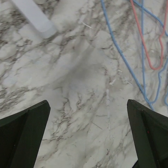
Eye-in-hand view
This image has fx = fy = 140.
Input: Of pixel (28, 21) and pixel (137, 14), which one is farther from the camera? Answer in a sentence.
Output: In this photo, of pixel (137, 14) and pixel (28, 21), the more distant one is pixel (137, 14).
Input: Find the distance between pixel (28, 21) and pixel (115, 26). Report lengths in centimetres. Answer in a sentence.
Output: The real-world distance between pixel (28, 21) and pixel (115, 26) is approximately 17.7 cm.
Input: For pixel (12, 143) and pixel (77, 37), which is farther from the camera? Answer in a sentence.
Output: Looking at pixel (12, 143) and pixel (77, 37), the one further back is pixel (77, 37).
